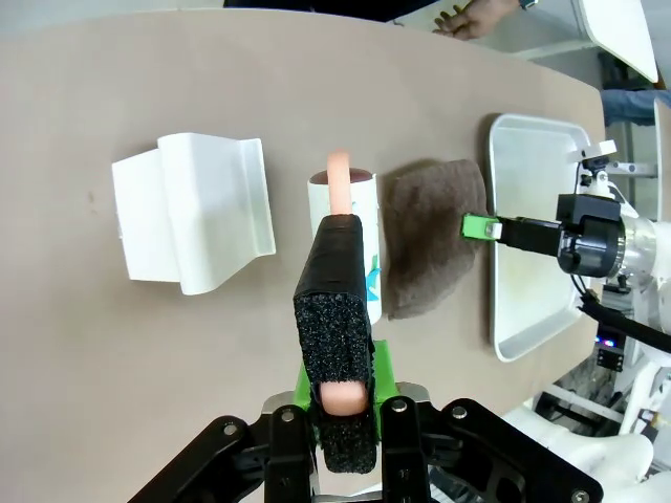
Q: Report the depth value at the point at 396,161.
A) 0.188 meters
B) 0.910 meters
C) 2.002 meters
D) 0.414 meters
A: D
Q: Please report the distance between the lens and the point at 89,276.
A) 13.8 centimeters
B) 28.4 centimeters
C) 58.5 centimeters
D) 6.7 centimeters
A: B
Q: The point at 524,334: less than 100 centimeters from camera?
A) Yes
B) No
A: A
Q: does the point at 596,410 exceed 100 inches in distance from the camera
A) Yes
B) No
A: B
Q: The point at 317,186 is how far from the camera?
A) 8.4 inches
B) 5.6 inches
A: A
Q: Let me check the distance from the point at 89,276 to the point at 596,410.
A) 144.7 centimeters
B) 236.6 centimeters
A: B
